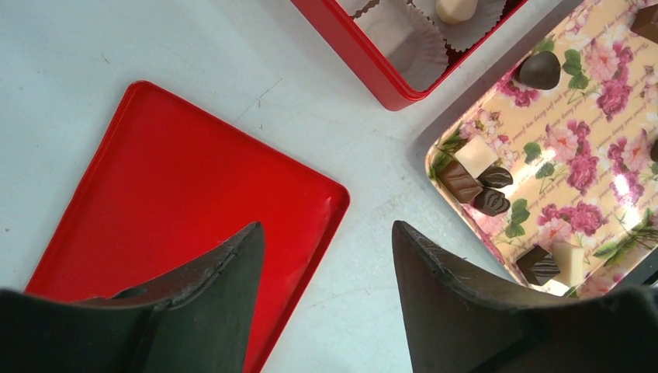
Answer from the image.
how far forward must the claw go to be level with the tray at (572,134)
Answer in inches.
5.7
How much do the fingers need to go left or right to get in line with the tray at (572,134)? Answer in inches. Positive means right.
8.7
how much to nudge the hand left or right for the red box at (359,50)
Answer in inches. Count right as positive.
0.9
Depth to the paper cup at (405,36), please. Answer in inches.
11.1
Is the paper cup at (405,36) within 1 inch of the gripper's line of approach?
No
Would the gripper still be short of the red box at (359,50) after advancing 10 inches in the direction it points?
No
